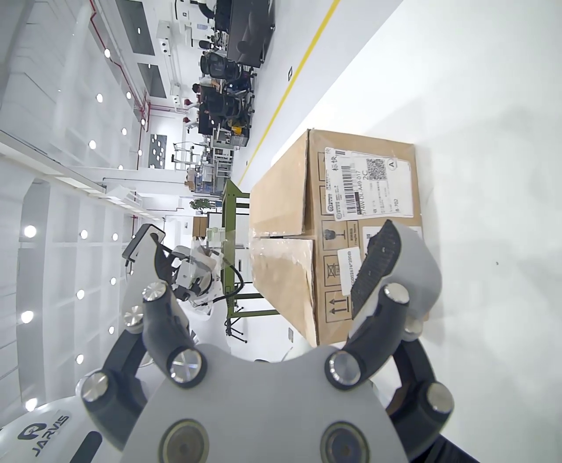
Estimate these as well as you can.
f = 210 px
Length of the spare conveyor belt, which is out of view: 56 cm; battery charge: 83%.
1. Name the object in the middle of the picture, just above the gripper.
a cardboard box
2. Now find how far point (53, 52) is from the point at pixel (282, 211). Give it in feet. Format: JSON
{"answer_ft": 17.0}
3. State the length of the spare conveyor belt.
The spare conveyor belt is 56 cm long.
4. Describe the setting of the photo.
It is a large, bright indoor workspace with white walls and a pale floor, seen sideways.
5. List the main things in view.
Cardboard box, robot gripper, green table, office chairs, ceiling lights
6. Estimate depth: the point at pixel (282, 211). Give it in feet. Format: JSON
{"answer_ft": 1.0}
